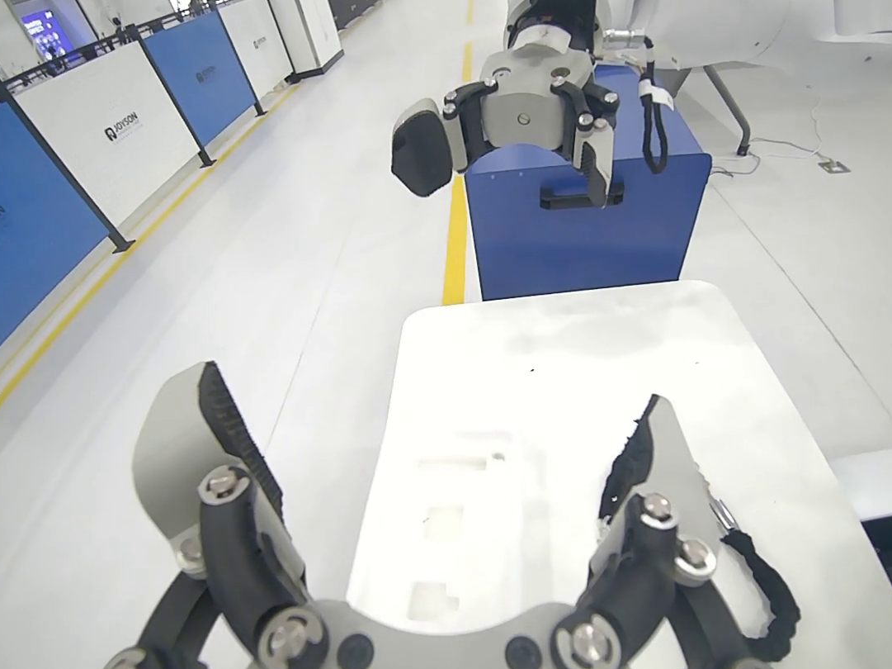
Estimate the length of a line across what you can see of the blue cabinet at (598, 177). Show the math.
Real size ≈ 40.7 cm
Edges: (466, 191), (711, 166)
Apparent size = √((711 - 466)² + (191 - 166)²) = 246 px
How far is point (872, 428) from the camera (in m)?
1.092
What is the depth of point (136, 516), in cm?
132.0
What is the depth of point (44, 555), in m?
1.281
